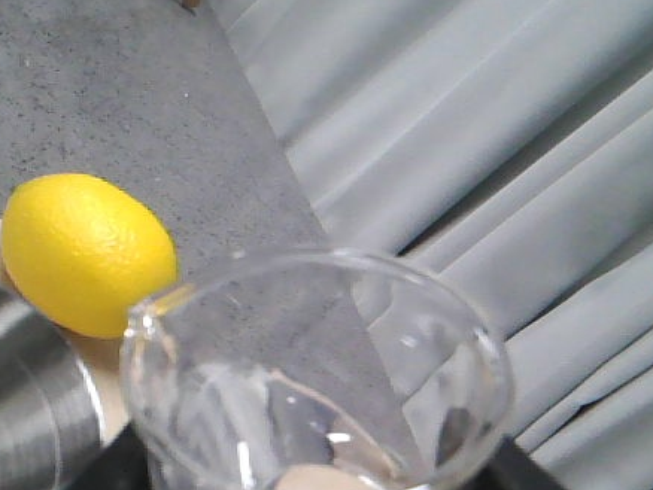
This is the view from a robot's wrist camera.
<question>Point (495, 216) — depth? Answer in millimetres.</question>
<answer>611mm</answer>
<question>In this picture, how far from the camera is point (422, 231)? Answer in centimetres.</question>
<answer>67.4cm</answer>
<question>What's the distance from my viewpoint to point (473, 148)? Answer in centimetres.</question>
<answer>64.0cm</answer>
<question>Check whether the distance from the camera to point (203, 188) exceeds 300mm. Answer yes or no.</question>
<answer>yes</answer>
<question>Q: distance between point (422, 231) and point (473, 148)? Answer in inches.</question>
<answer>3.5in</answer>
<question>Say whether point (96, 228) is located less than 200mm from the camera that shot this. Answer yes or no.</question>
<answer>no</answer>
